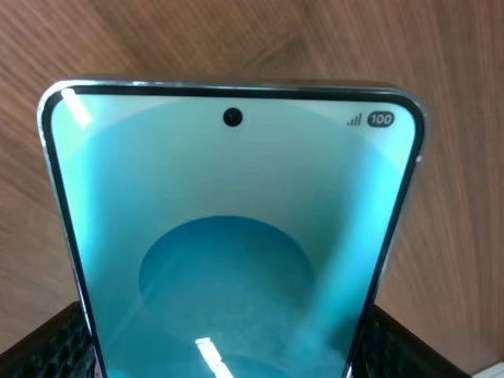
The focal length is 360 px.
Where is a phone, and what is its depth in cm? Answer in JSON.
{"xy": [230, 181], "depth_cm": 6.8}
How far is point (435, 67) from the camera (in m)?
0.147
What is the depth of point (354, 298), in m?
0.081
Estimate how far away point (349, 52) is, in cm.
13.4
